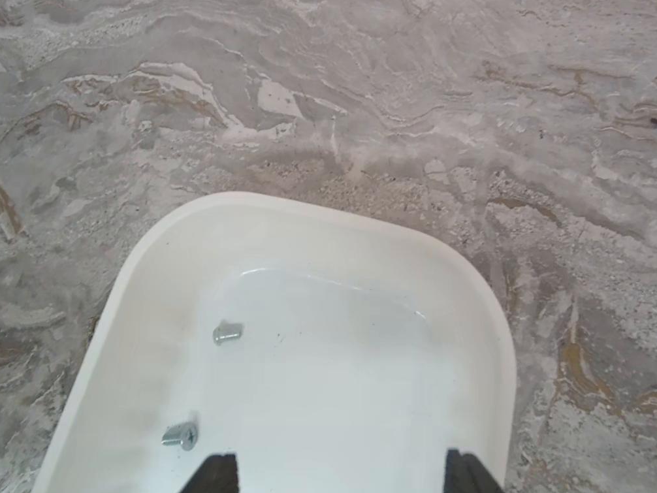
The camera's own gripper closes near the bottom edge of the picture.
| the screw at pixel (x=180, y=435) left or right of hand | left |
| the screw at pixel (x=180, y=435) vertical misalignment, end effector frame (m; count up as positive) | -0.100 |
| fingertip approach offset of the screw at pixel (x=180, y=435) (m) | 0.092 |
